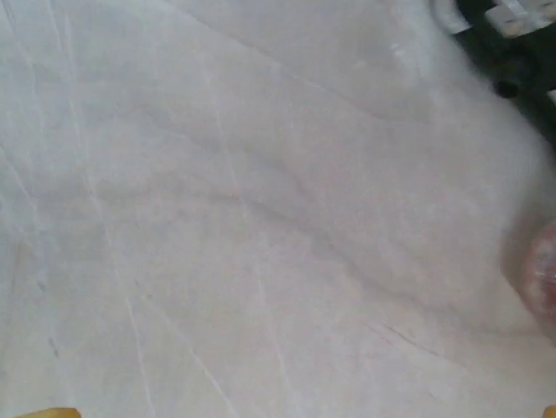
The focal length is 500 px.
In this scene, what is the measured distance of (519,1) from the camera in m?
0.15

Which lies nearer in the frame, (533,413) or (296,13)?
(296,13)

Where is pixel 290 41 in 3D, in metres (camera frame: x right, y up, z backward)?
(0.004, 0.051, -0.158)

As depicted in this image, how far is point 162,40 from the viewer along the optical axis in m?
0.14

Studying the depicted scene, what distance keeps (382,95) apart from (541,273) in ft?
0.28

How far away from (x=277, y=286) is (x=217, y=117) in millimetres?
52

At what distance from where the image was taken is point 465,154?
0.18 metres

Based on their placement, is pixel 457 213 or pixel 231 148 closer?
pixel 231 148

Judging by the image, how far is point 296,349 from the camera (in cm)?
15.2

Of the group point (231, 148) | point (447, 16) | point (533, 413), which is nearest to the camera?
point (231, 148)

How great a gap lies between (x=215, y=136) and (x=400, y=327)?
0.09 m

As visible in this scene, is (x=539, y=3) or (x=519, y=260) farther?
(x=519, y=260)

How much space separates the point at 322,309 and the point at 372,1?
0.10 metres

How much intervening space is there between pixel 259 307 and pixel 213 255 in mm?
21

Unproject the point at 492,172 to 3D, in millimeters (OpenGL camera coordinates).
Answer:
(82, 14, -190)

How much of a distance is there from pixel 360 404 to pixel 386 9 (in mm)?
133

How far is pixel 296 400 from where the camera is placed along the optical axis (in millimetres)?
151

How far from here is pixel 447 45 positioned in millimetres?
184

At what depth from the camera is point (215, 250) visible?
14.4 cm

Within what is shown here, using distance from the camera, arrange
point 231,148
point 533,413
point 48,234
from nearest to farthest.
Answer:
point 48,234 < point 231,148 < point 533,413

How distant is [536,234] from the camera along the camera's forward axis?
19.9 cm

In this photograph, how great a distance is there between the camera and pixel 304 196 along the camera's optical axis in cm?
15.6

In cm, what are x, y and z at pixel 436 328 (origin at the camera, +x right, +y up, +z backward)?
(5.7, -4.3, -17.4)
